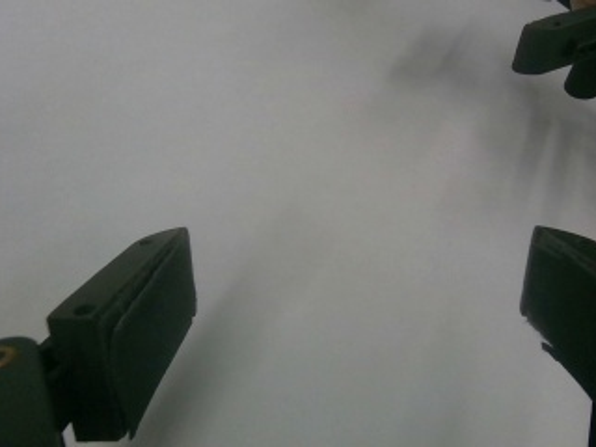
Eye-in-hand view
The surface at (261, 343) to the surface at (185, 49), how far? 15.1 centimetres.
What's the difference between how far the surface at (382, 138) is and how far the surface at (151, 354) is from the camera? 14.8 centimetres.
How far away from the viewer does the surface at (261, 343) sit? 14.6 centimetres.
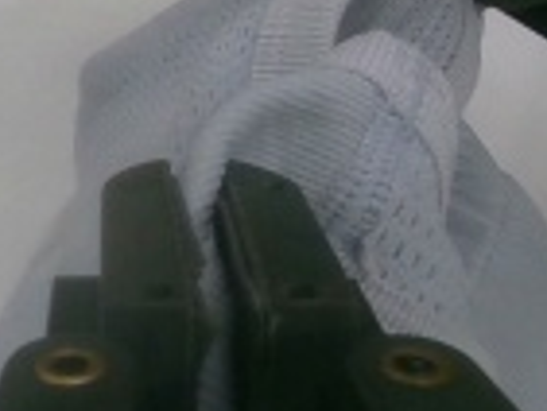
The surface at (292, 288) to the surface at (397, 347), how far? 1.3 centimetres.
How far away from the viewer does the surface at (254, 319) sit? 8.4 centimetres.
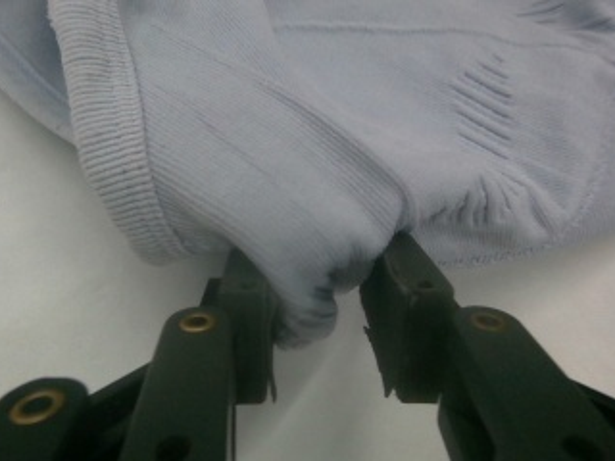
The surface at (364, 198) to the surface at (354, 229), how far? 0.8 centimetres.
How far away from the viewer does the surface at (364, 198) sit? 8.9 centimetres.
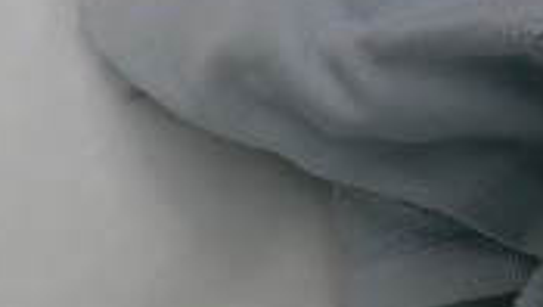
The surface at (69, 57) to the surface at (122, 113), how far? 2.3 centimetres.
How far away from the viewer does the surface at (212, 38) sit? 13.1 centimetres.
